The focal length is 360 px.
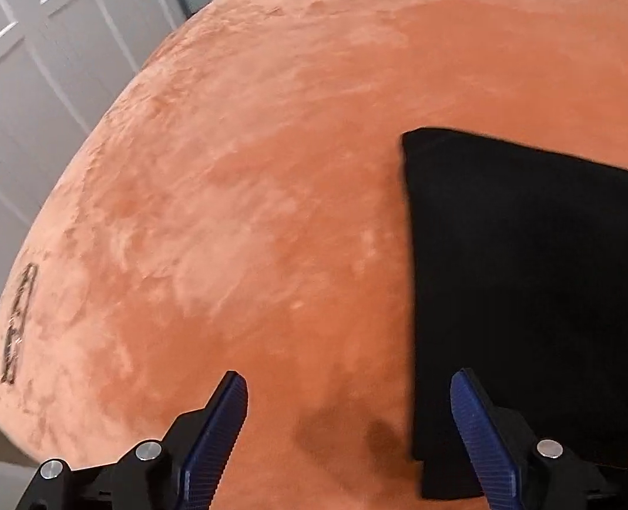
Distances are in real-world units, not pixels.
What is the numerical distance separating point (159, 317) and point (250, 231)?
0.096 metres

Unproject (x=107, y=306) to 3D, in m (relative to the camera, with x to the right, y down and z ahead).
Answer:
(-0.178, 0.040, 0.272)

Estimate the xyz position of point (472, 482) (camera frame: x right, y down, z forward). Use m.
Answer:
(0.080, 0.117, 0.148)

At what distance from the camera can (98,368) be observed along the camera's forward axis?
24.1 centimetres

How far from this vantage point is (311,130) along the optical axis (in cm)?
34.0

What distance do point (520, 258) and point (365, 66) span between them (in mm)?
309

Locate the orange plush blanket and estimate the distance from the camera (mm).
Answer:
[289,154], 324 mm

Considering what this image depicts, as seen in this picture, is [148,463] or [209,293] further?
[209,293]

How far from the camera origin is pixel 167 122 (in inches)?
16.57

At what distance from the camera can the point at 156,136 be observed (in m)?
0.407

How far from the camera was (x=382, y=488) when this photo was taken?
6.43 inches

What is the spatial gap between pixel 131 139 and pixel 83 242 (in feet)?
0.540

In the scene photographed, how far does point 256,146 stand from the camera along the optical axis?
0.343 m

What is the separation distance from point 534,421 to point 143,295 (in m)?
0.285

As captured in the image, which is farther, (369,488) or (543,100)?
(543,100)

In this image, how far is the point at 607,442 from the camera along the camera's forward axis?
0.423 feet

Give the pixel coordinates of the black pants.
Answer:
[572,290]

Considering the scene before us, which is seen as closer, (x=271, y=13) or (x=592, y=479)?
(x=592, y=479)

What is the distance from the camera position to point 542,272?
187mm
